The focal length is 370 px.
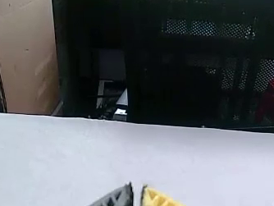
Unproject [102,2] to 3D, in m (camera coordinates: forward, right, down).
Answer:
(1.906, -0.175, -0.509)

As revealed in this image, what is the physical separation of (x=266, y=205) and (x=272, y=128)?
1.248 feet

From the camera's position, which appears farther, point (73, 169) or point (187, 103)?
point (187, 103)

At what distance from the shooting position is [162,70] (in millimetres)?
765

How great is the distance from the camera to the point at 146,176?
1.521 feet

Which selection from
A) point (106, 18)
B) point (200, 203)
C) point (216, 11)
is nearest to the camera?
point (200, 203)

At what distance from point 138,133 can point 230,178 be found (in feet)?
0.52

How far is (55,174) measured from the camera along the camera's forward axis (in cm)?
46.6

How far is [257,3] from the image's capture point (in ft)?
2.06

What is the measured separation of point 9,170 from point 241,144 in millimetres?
315

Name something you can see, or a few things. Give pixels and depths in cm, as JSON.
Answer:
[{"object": "black chair", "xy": [242, 50], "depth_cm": 71.6}]

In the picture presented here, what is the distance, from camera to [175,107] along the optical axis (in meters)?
0.81

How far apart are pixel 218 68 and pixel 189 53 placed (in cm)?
6.8

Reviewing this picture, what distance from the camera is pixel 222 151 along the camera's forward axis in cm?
51.2

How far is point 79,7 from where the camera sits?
6.345 feet

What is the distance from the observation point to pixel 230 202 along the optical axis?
0.42 m

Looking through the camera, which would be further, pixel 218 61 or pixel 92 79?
pixel 92 79

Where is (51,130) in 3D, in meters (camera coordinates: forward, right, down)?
(0.561, -0.128, 0.041)
